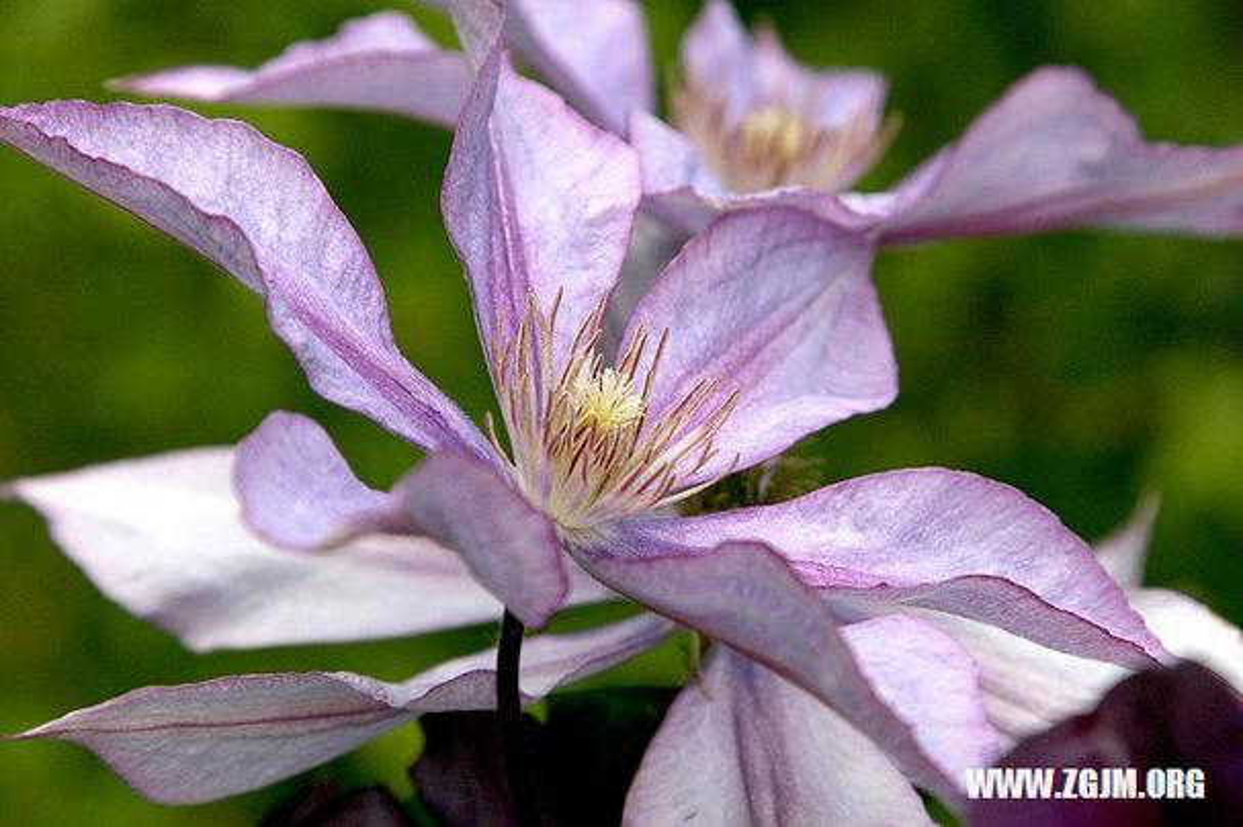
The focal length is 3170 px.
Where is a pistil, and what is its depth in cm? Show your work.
Location: (601, 424)
Opposite edges: (492, 363), (711, 482)
Size in the image = sqrt((711 - 492)**2 + (482 - 363)**2) = 249 px
Physical size ~ 2.6 cm
Distance = focal length * physical size / size in the image = 3170 * 2.6 / 249 = 33.1 cm
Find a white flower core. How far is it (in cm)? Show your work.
Location: (779, 142)
Opposite edges: (678, 127), (877, 156)
Size in the image = sqrt((877 - 678)**2 + (156 - 127)**2) = 201 px
Physical size ~ 2.9 cm
Distance = focal length * physical size / size in the image = 3170 * 2.9 / 201 = 45.7 cm
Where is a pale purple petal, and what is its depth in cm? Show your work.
Location: (310, 715)
Opposite edges: (27, 733), (666, 629)
Size in the image = sqrt((666 - 27)**2 + (733 - 629)**2) = 647 px
Physical size ~ 6.3 cm
Distance = focal length * physical size / size in the image = 3170 * 6.3 / 647 = 30.9 cm
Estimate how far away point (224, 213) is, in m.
0.298
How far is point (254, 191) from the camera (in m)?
0.305
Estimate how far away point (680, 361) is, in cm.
34.7
